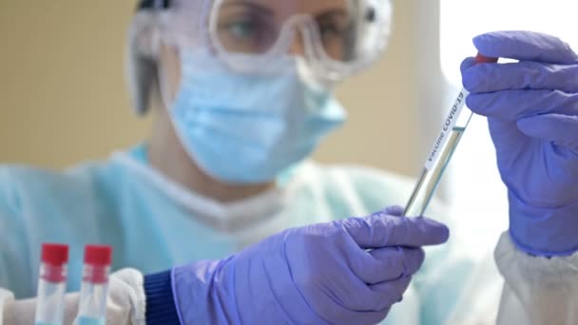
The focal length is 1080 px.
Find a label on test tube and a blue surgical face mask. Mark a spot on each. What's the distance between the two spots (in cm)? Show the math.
Label on test tube: at (447, 129), depth ~ 60.9 cm
Blue surgical face mask: at (249, 118), depth ~ 84.2 cm
Difference in the image plane ~ 12.1 cm
Depth difference = 84.2 - 60.9 = 23.3 cm
Total distance = sqrt(difference in the image plane**2 + depth difference**2) = sqrt(12.1**2 + 23.3**2) = 26.3 cm
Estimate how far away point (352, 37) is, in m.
0.935
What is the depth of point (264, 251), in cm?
63.4
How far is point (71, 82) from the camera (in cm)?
107.8
